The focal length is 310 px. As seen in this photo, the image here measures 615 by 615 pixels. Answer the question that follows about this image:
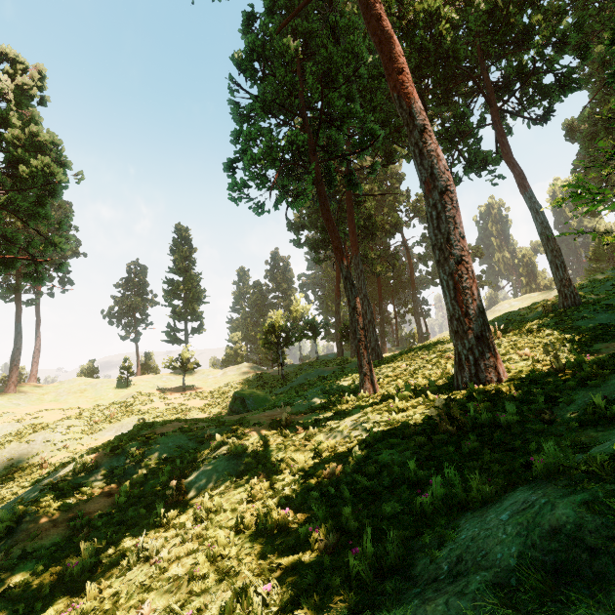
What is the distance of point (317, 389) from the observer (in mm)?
15416

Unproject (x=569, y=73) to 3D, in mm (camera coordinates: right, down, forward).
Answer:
(17044, -15211, 20158)

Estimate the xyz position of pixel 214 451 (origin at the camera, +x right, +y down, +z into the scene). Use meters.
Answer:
(-3.26, 5.03, 10.97)

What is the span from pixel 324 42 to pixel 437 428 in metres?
18.5

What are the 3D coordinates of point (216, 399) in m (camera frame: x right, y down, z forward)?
(-8.54, 8.62, 29.32)

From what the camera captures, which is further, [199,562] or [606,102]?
[606,102]

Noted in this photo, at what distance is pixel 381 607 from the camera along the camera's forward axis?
297 centimetres

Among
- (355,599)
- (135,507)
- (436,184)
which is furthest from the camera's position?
(436,184)

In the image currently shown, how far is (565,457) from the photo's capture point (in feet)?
11.8

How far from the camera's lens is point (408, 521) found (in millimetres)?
4524

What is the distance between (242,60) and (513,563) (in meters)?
17.1

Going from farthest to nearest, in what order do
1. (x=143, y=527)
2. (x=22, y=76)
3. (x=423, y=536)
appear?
(x=22, y=76) > (x=143, y=527) > (x=423, y=536)

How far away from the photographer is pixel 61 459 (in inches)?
741

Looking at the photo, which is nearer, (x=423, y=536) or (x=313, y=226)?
(x=423, y=536)

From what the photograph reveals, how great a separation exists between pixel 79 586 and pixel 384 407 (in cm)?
831

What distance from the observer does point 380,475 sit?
6.39m

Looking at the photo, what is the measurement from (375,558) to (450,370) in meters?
8.58

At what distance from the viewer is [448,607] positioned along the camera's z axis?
239 cm

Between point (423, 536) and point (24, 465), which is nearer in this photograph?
point (423, 536)

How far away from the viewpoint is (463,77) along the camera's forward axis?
886 inches

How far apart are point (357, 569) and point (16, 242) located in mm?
21585

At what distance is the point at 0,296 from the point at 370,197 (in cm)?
4982

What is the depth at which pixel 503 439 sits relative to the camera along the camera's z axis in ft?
20.1
